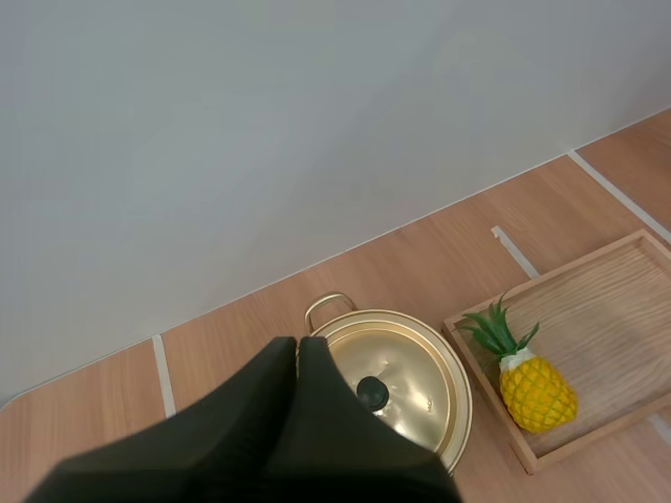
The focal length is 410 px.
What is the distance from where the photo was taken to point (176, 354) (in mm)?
499

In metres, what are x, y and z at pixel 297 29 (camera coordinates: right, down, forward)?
(-0.032, -0.153, 0.280)

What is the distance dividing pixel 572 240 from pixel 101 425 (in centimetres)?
60.2

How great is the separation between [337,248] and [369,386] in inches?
8.67

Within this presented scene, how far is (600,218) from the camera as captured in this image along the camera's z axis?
511 mm

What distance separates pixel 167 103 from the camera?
11.21 inches

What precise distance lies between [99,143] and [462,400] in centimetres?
35.3

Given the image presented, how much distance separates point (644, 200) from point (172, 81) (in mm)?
558

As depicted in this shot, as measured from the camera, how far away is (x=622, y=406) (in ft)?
1.27

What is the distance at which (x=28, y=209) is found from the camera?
0.31 m

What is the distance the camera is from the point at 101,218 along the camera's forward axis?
0.34m

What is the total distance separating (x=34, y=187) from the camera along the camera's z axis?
295 millimetres

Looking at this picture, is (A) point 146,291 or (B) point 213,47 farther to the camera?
(A) point 146,291

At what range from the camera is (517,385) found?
1.195 feet

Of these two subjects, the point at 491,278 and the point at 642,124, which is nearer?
the point at 491,278

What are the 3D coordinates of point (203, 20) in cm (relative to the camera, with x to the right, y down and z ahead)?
(-8.7, -14.3, 25.1)

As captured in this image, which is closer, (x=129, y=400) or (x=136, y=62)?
(x=136, y=62)

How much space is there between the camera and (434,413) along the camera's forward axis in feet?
1.15

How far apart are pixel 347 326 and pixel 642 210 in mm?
407

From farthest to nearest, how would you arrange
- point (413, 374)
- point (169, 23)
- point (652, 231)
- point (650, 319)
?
point (652, 231)
point (650, 319)
point (413, 374)
point (169, 23)

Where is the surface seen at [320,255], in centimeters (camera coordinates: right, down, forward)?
(-2.9, 0.6, 52.4)

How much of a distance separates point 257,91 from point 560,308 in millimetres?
383

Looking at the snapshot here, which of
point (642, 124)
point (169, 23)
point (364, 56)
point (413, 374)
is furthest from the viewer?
point (642, 124)
